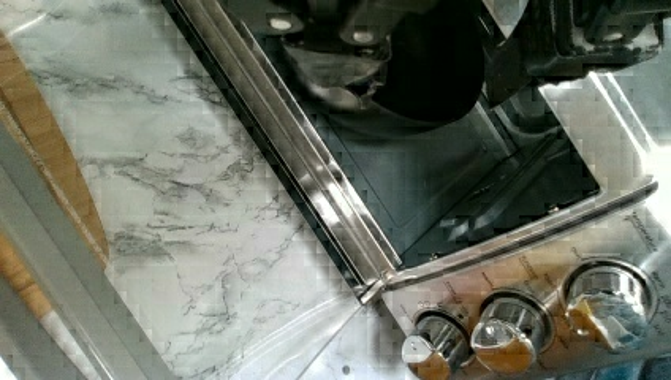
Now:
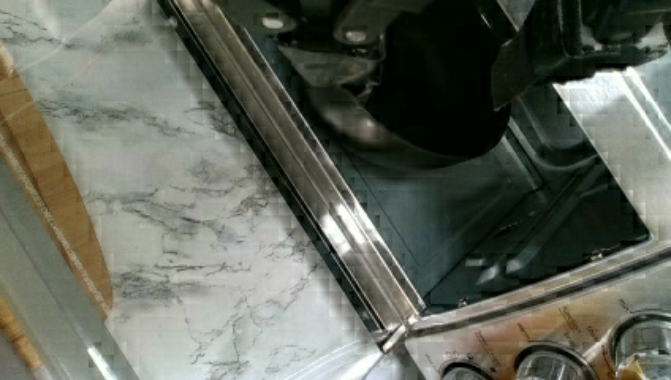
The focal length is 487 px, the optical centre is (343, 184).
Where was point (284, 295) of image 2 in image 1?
[269, 253]
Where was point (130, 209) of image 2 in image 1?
[122, 173]
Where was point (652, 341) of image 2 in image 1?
[601, 284]
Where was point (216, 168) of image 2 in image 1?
[203, 135]
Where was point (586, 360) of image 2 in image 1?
[544, 305]
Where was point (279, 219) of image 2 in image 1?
[265, 184]
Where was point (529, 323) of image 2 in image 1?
[492, 273]
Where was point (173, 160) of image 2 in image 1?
[161, 127]
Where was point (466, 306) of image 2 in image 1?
[438, 259]
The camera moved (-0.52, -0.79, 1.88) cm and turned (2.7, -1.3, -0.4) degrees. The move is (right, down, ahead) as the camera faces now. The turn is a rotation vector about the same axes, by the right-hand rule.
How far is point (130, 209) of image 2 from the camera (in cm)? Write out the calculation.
Match in image 1: (122, 173)
Lens distortion: small
Corrected for the turn = (122, 173) rotated by (-2.7, 1.3, 0.4) degrees = (135, 194)
Parallax in y = 194 - 209 = -15 px
Pixels from centre = 194 - 184 = 10 px
Depth = (focal length * move down - pixels from centre * move ahead) / parallax = (487 * (-0.79) - 10 * 1.88) / (-15) = (-384.73 - 18.8) / (-15) = -403.53 / (-15) = 26.9 cm
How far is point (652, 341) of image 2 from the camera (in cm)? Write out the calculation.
Match in image 1: (601, 284)
Lens distortion: small
Corrected for the turn = (601, 284) rotated by (-2.7, 1.3, 0.4) degrees = (617, 311)
Parallax in x = 617 - 652 = -35 px
Pixels from centre = 617 - 343 = 274 px
Depth = (focal length * move right - pixels from centre * move ahead) / parallax = (487 * (-0.52) - 274 * 1.88) / (-35) = (-253.24 - 515.12) / (-35) = -768.36 / (-35) = 22.0 cm
